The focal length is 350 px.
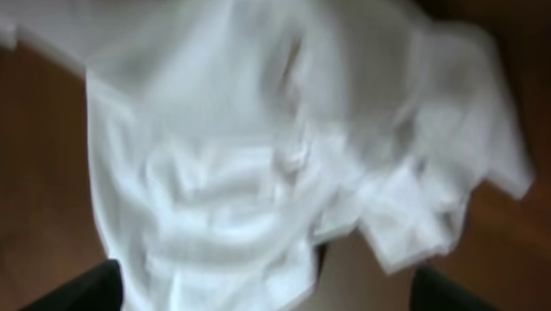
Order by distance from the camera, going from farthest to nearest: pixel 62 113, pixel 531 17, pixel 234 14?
1. pixel 62 113
2. pixel 234 14
3. pixel 531 17

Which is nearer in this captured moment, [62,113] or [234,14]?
[234,14]

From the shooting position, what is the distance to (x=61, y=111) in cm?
33.1

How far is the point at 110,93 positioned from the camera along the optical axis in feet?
1.040

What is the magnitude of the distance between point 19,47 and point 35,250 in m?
0.204

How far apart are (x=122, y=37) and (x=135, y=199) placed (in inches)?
5.82

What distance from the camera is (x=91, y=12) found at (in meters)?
0.323

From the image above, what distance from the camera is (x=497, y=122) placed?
0.786 ft

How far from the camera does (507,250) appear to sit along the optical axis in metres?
0.237

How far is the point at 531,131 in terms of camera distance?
23.5cm

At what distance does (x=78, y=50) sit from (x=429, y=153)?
1.054 feet

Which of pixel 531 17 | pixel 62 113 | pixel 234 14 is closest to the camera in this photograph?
pixel 531 17

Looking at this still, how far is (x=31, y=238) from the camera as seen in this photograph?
33.9 centimetres

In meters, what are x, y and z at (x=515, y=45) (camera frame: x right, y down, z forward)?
(0.161, -0.074, 0.238)

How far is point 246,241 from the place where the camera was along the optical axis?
283mm

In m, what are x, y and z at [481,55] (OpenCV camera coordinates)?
(0.142, -0.069, 0.243)

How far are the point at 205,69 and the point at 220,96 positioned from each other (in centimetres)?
2.7

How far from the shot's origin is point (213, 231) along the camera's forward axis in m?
0.290

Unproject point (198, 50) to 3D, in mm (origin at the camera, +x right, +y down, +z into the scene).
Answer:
(-65, -88, 292)

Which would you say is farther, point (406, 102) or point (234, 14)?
point (234, 14)

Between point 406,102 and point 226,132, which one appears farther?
point 226,132

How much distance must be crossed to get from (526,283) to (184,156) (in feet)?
0.881

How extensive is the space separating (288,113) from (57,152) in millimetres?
231
